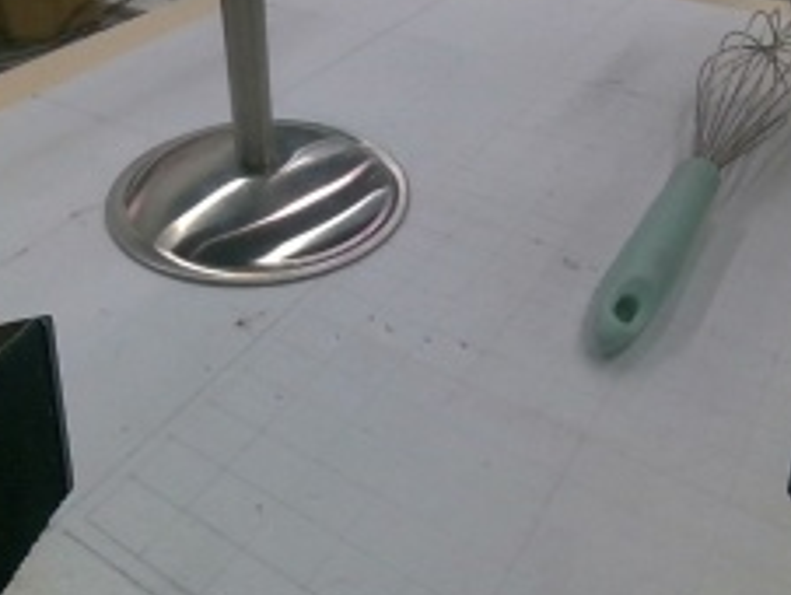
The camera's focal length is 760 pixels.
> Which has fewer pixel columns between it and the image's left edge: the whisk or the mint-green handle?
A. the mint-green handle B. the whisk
A.
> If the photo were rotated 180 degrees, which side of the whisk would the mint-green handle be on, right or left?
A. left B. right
B.
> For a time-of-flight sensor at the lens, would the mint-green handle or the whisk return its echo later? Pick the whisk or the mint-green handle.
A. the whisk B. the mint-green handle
A.
